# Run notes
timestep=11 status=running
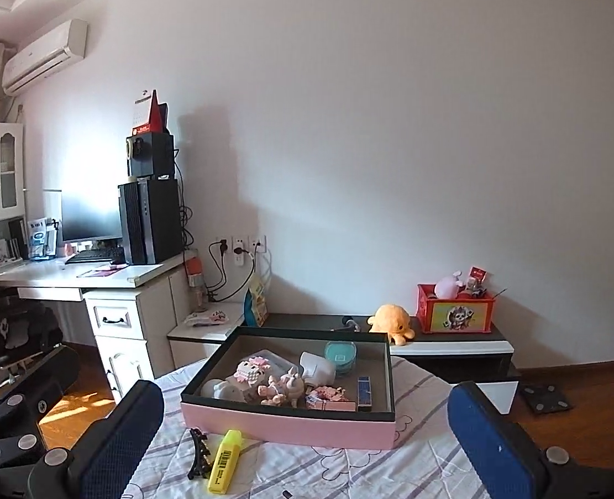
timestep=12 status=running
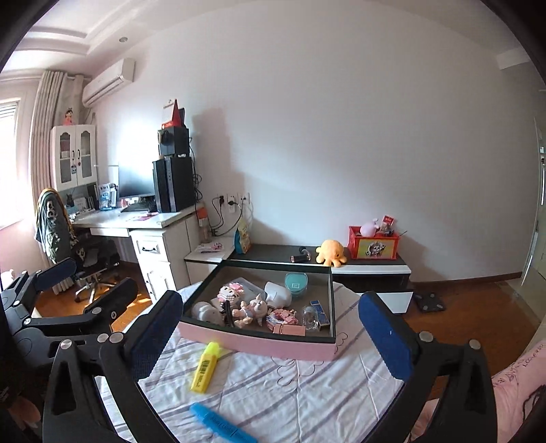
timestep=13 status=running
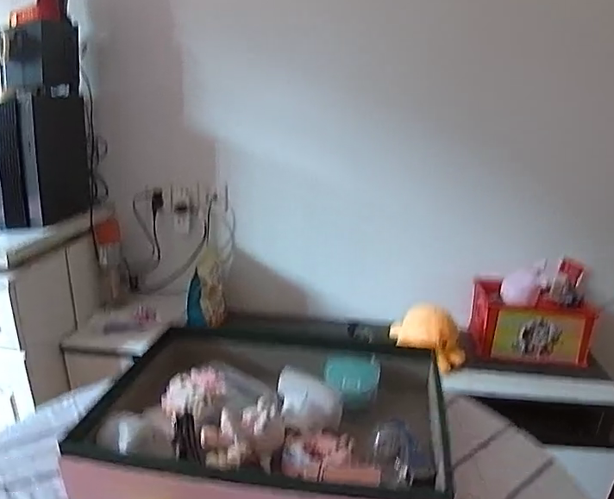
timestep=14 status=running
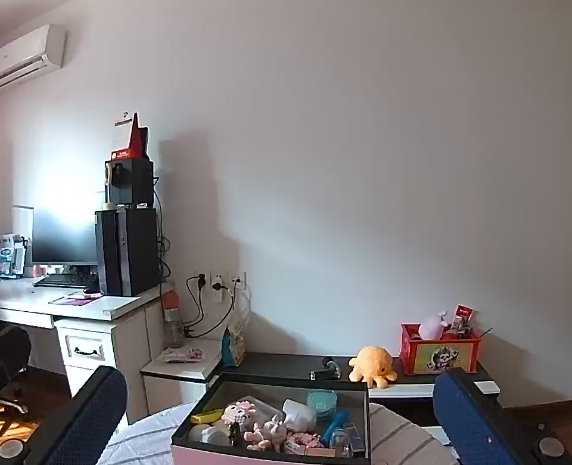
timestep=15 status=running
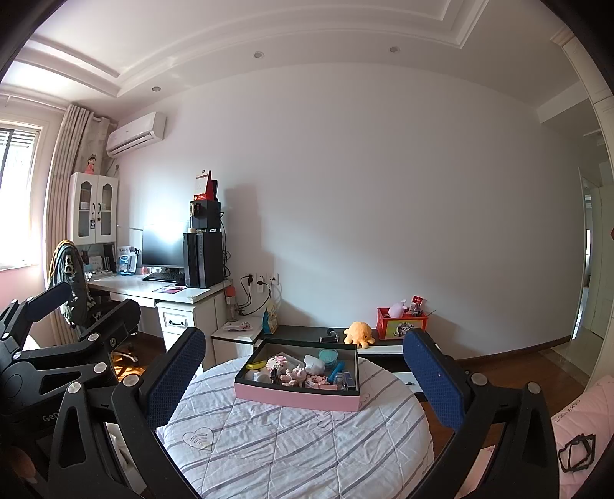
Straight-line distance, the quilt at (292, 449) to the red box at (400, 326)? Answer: ~1.28 m.
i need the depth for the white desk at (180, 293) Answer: ~1.32 m.
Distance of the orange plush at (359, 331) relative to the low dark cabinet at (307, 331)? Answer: ~0.39 m.
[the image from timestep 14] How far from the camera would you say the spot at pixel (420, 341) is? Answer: ~1.39 m.
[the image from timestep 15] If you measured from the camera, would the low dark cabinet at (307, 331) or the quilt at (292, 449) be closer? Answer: The quilt.
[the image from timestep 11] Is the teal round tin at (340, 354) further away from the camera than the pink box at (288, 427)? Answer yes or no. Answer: Yes.
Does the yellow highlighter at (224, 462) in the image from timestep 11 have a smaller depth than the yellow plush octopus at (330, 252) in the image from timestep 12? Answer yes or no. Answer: Yes.
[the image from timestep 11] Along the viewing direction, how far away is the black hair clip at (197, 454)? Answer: ~0.34 m.
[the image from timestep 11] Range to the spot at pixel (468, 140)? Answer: ~1.43 m.
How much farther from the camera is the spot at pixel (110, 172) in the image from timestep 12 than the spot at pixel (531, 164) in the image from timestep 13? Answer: 0.27 m.
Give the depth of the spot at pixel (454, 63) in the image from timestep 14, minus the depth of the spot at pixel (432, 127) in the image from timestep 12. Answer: 0.45 m.
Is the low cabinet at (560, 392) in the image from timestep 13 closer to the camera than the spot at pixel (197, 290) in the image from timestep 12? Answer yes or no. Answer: No.
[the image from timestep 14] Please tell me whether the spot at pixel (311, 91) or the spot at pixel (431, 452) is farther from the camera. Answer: The spot at pixel (311, 91).
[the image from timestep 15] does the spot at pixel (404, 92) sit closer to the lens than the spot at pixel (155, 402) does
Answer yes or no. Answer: No.
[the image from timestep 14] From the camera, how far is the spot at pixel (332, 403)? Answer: ~0.59 m.
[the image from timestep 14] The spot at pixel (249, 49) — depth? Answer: ~1.67 m.
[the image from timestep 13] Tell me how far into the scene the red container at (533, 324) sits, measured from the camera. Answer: ~1.31 m.
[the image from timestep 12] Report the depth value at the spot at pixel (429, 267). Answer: ~1.41 m.
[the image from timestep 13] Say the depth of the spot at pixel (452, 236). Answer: ~1.50 m.
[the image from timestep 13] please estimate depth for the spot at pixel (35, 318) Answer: ~1.18 m.
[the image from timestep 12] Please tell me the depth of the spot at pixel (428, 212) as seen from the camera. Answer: ~1.29 m.
